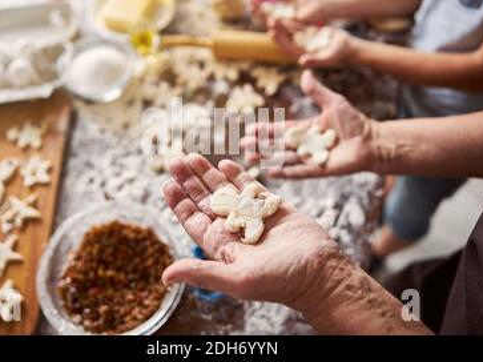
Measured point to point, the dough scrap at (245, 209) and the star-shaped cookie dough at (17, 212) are 35.0 centimeters apart.
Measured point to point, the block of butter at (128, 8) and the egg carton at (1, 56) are 21.7 centimeters apart.
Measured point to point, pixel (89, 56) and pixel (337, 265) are 53.1 centimeters apart.
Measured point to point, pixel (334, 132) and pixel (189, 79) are 26.8 centimeters apart.
